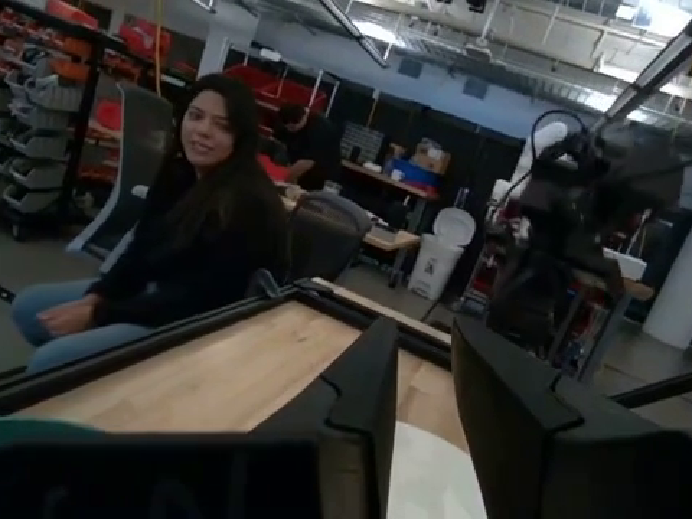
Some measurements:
I want to know how far point (633,42) is from the camera. Give it in feet.
roughly 12.6ft
the depth at point (671,366) (feet)?
roughly 15.3ft
farther from camera: point (329,64) or point (597,250)?
point (329,64)
In this picture, how far from the camera is point (97,48) (feet)?
roughly 9.9ft
Give me the range from the camera to point (38,234). Give it in feet.
roughly 10.3ft
Check: point (71,196) nearer than 5ft to camera?
nope
